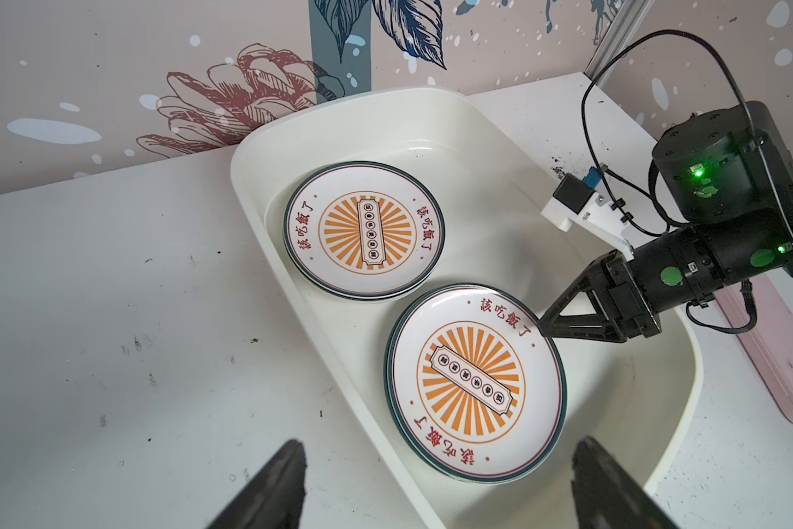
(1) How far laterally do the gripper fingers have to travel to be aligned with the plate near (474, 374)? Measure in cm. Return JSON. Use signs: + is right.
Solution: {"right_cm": 4.1}
